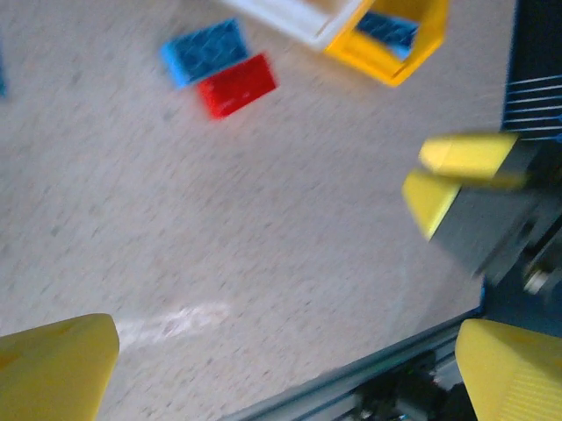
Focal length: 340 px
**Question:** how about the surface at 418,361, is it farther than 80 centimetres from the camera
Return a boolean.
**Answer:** false

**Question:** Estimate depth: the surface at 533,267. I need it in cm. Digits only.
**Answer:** 19.2

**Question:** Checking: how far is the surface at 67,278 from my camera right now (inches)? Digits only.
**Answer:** 9.4

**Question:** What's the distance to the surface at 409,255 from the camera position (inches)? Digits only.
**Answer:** 20.0

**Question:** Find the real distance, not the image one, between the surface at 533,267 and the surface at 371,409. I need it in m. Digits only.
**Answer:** 0.368

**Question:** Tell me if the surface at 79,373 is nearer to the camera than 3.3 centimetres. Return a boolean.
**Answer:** false

